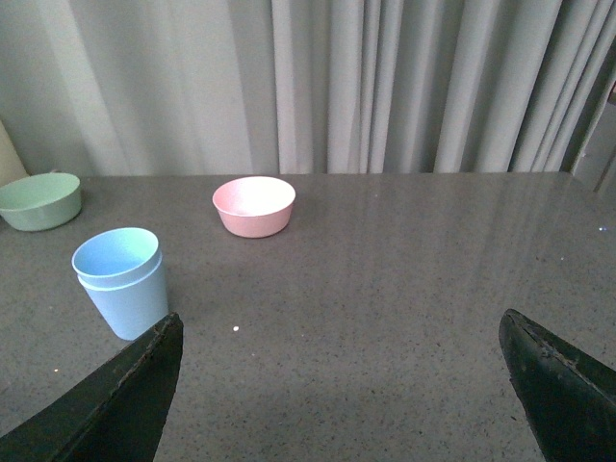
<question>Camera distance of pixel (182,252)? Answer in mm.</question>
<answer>520 millimetres.</answer>
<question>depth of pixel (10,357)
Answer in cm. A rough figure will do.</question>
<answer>37 centimetres.</answer>
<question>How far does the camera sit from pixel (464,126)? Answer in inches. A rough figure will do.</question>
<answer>27 inches.</answer>
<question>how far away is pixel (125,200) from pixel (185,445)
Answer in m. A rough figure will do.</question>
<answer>0.46 metres.</answer>
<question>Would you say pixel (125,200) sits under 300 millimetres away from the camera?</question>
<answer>No.</answer>
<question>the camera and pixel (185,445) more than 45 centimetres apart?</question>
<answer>No.</answer>
